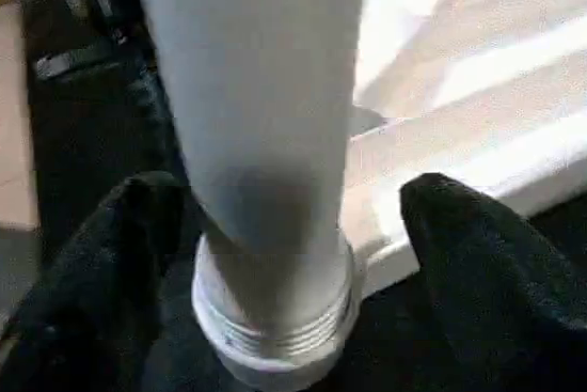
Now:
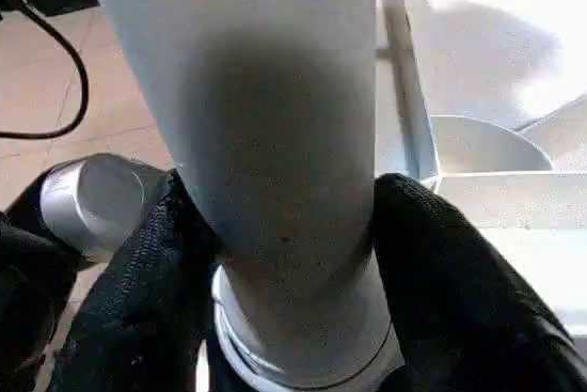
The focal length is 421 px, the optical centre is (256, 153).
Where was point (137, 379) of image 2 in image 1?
on the gripper
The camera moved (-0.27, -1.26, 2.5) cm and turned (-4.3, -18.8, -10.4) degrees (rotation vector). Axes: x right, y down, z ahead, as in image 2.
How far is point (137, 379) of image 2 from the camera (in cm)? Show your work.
In image 1: it moves with the camera, so can't triangulate
Depth ≈ 6.2 cm
